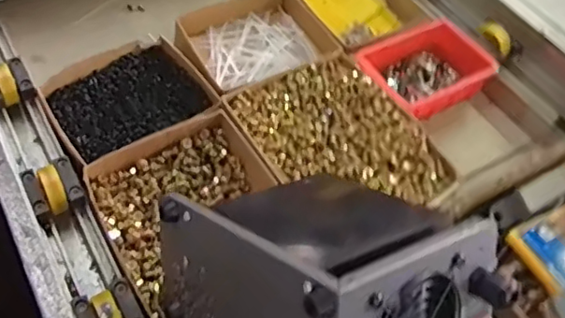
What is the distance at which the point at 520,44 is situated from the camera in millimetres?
759

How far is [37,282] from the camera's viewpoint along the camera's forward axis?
467 millimetres

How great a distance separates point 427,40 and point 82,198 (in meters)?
0.458

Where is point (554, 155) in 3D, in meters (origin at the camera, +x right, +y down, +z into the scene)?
(0.275, -0.007, 0.672)

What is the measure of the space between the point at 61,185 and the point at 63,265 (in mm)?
74

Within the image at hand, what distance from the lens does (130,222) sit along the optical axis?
1.869 feet

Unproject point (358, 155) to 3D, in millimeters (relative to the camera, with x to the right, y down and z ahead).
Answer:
(75, -6, 647)

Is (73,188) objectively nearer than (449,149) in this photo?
Yes

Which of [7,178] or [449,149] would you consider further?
[449,149]

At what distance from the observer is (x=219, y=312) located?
0.688m

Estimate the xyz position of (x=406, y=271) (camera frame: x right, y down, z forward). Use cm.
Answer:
(7.3, 6.8, 39.1)

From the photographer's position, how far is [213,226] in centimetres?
69.0

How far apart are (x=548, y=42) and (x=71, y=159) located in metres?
0.564

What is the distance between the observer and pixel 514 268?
62.0 centimetres

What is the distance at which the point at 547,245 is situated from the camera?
628mm

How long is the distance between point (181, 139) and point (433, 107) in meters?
0.303

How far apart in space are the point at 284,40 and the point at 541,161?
1.044 feet

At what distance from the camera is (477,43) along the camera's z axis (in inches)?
29.48

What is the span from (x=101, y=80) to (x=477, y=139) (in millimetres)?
457

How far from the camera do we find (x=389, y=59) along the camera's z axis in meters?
0.756
